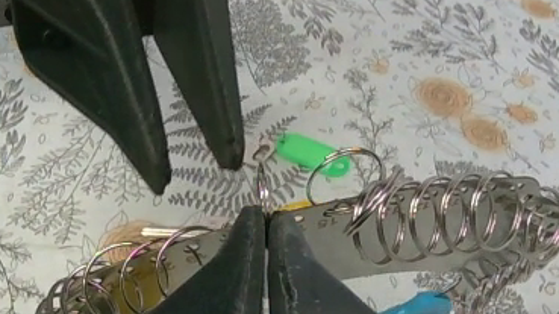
<question>Relative to the gripper, is the green key at pixel column 293, row 147 on the left? Return a boolean.</question>
<answer>False</answer>
<question>Robot self-check: advance 6.5cm in gripper direction; still short of the green key at pixel column 293, row 147? Return a boolean.</question>
<answer>True</answer>
